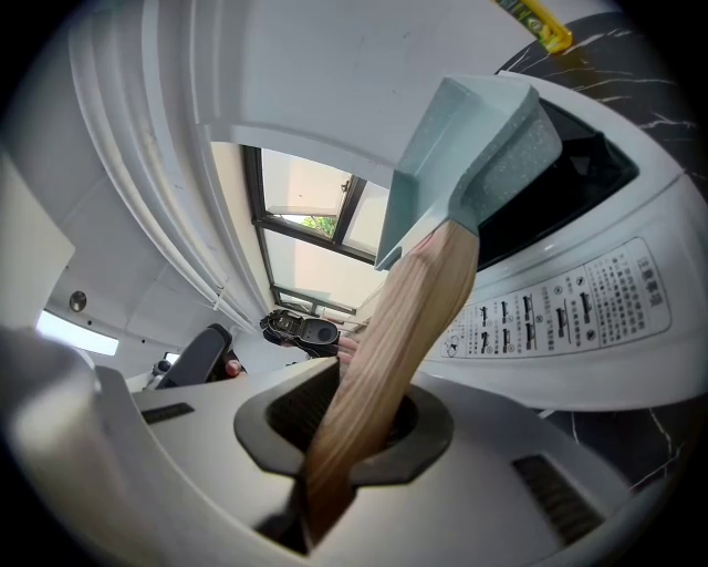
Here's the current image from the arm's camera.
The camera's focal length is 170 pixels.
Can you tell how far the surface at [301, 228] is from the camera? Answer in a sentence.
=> It's about 159.6 centimeters away.
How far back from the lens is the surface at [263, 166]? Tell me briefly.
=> 113.8 centimeters, roughly.
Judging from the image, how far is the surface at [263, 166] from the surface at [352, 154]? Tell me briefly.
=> About 94.4 centimeters.
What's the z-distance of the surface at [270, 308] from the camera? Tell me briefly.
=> Looks like 341.5 centimeters.
